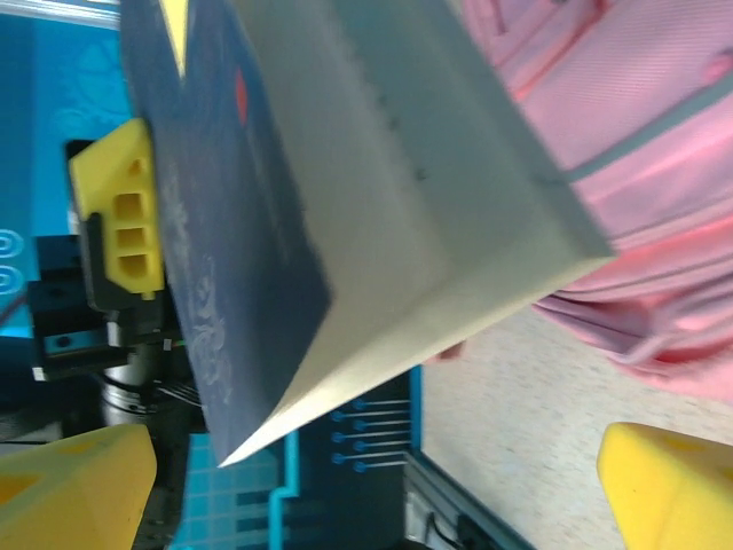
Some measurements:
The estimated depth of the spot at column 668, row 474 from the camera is 7.3 cm.
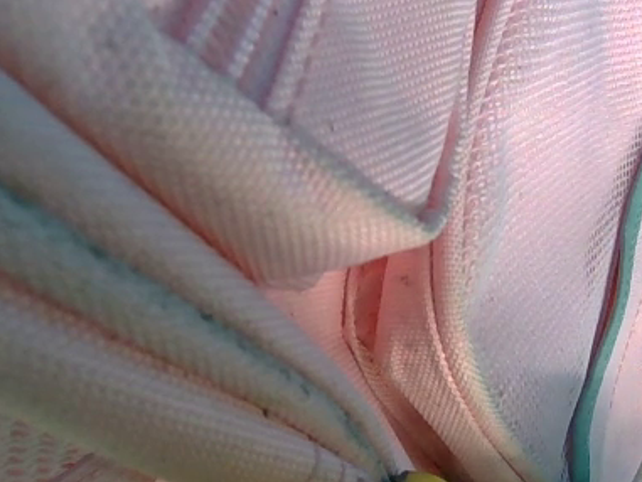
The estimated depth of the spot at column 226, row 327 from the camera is 7.5 cm.
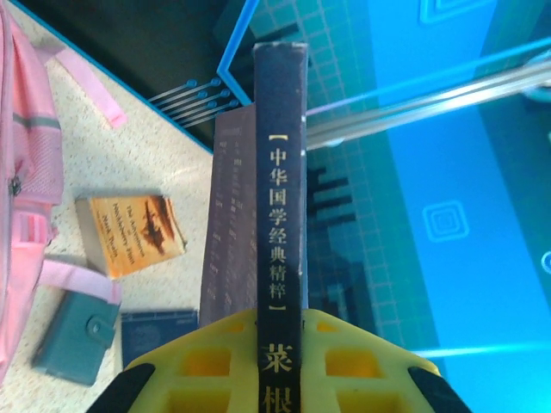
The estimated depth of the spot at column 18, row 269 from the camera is 28.8 cm.
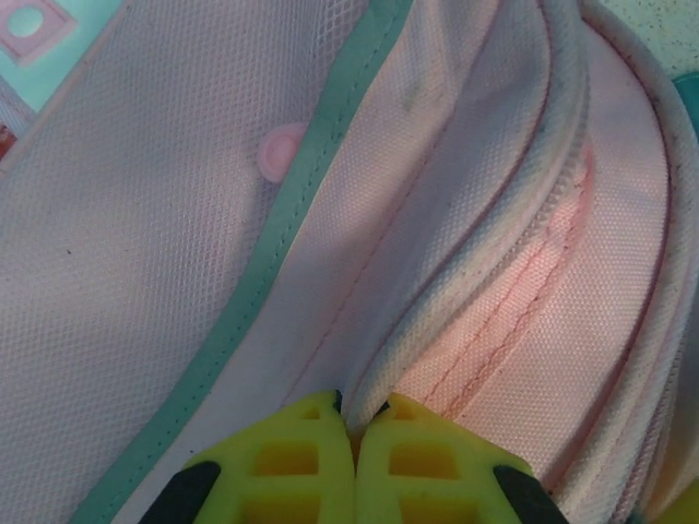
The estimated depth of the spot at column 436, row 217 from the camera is 8.1 cm.
